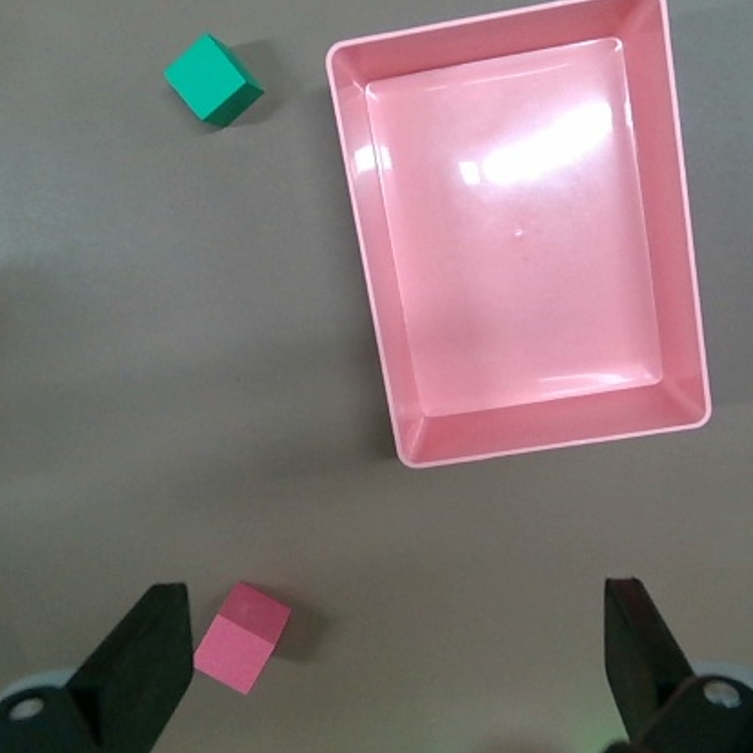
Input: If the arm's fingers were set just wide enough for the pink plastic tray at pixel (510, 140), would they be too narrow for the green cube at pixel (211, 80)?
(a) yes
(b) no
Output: (b) no
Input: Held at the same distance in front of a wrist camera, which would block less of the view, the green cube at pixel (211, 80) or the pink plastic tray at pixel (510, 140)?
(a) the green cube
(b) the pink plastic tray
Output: (a) the green cube
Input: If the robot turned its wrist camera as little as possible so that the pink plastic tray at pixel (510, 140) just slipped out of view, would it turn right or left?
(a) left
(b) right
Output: (a) left
